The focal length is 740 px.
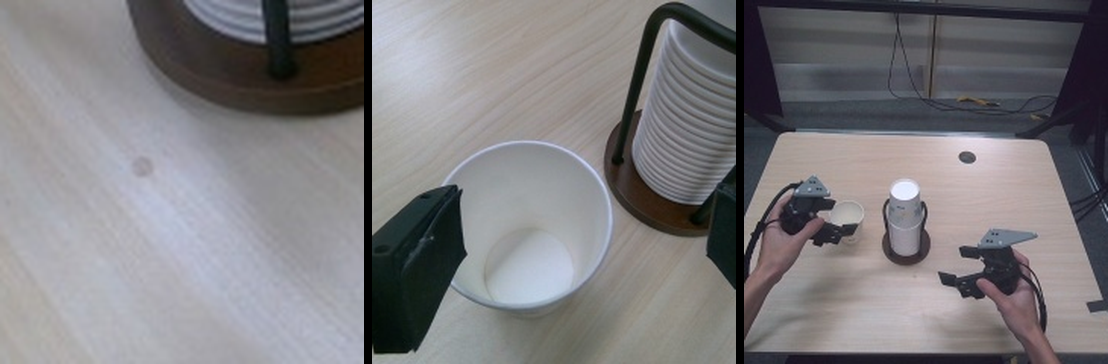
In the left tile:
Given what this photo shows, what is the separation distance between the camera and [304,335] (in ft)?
0.595

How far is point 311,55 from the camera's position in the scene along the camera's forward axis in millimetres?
207

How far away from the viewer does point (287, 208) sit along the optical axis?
0.199 m

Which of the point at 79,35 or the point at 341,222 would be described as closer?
the point at 341,222

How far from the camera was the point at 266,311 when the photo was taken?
0.186 meters

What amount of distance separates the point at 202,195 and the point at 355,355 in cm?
5.6

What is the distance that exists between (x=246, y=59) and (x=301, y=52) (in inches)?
0.60

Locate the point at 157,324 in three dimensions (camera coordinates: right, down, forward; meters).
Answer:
(-0.006, 0.035, 0.188)

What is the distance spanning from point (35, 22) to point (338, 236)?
0.128 m

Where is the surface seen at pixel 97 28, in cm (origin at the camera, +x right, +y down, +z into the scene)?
(-2.9, -5.2, 24.5)

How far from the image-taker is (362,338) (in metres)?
0.179

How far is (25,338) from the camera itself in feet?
0.630

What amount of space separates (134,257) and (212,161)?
35 millimetres

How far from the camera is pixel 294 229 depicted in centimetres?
19.6

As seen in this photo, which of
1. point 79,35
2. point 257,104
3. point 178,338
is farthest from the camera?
point 79,35

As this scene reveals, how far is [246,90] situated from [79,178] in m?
0.054

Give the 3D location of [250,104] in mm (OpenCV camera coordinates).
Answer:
(19, -22, 209)

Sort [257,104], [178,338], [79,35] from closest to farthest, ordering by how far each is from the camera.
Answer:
[178,338] < [257,104] < [79,35]

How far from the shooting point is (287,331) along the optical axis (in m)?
0.182

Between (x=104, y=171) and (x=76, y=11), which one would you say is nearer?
(x=104, y=171)

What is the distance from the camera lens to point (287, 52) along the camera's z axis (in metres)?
0.196

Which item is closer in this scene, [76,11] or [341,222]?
[341,222]

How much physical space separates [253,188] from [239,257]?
20 millimetres
